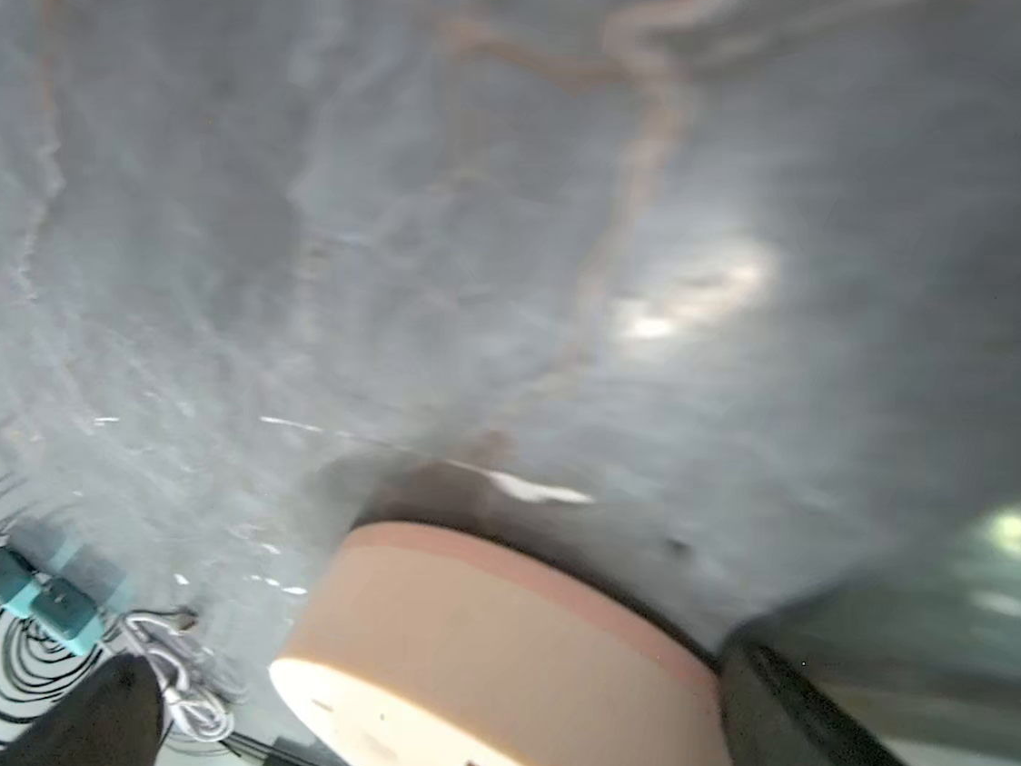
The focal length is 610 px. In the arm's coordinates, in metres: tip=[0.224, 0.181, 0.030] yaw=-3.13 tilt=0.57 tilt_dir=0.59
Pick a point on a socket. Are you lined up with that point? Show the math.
Socket: at (494, 688)
Where the gripper would land: (434, 676)
Offset right in the picture ≈ 0.009 m
Offset up in the picture ≈ 0.002 m
Picture right, in the arm's axes = (cos(yaw), sin(yaw)) = (cos(-3.13), sin(-3.13)) = (-1.000, -0.012)
Picture up, in the arm's axes = (-sin(yaw), cos(yaw)) = (0.012, -1.000)
Move = offset right × picture right + offset up × picture up = 0.009 × (-1.000, -0.012) + 0.002 × (0.012, -1.000) = (-0.009, -0.002) m
Goal = tip + move = (0.224, 0.181) + (-0.009, -0.002) = (0.215, 0.179) m
Distance to move = √((-0.009)² + (-0.002)²) = 0.009 m
Lined up (within 0.02 m)? 0.009 < 0.02, so yes
